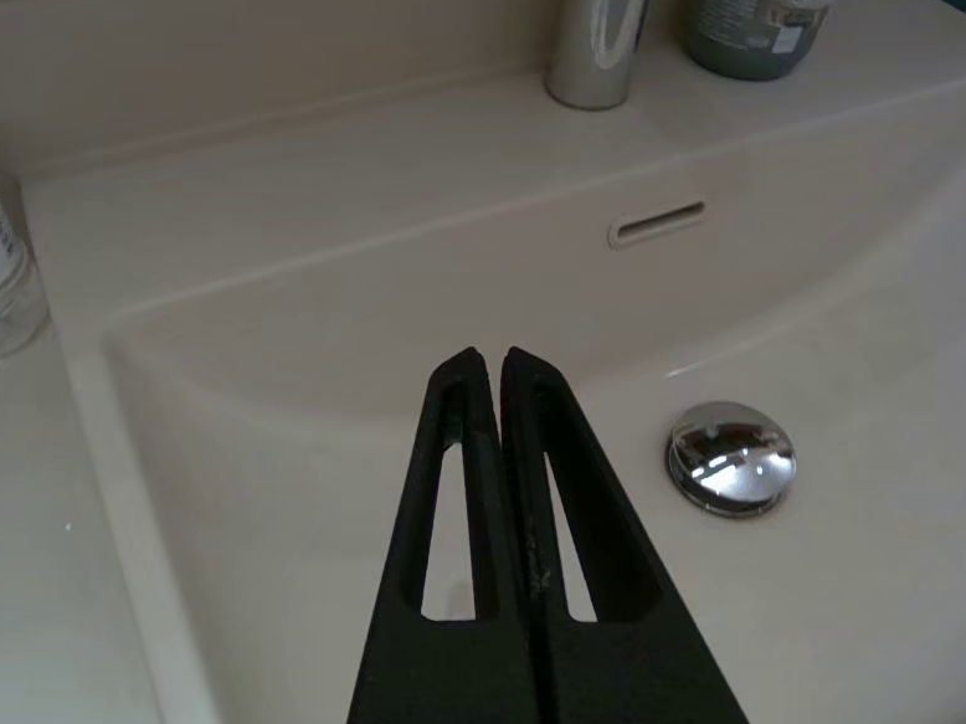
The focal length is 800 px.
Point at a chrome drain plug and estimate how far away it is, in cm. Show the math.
Pixel: (726, 455)
Edges: (676, 423), (784, 496)
Size in the image = sqrt((784 - 676)^2 + (496 - 423)^2) = 130 px
Real size: about 6.7 cm
Depth = focal length * real size / size in the image = 800 * 6.7 / 130 = 41.2 cm
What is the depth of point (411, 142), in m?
0.423
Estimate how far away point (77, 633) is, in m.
0.315
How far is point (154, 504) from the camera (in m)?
0.287
